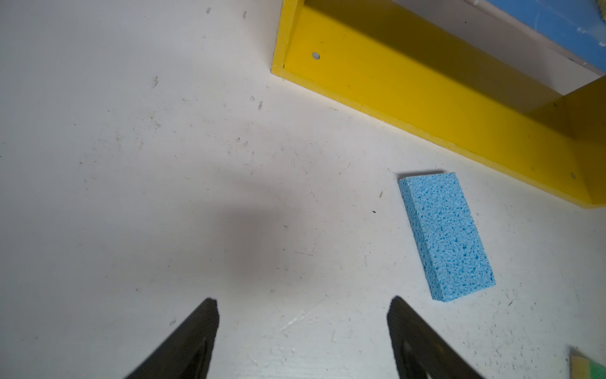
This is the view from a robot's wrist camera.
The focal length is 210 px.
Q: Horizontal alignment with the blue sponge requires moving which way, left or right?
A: right
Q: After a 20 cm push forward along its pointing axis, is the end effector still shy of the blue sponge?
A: no
